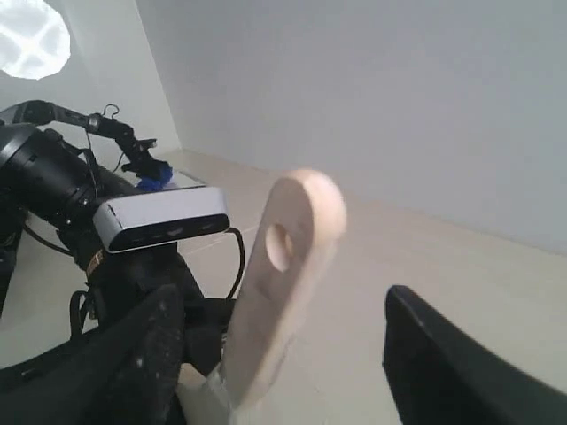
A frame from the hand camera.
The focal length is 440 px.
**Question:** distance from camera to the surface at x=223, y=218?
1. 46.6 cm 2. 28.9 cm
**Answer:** 2

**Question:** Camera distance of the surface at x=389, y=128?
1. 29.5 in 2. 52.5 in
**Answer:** 1

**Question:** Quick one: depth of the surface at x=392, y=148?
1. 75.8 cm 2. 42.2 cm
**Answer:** 1

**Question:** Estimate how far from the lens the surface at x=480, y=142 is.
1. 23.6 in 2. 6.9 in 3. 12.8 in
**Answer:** 1

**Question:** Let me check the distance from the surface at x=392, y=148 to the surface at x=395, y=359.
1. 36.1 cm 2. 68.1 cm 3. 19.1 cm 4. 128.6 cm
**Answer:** 2

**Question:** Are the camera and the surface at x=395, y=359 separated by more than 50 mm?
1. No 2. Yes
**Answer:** 2

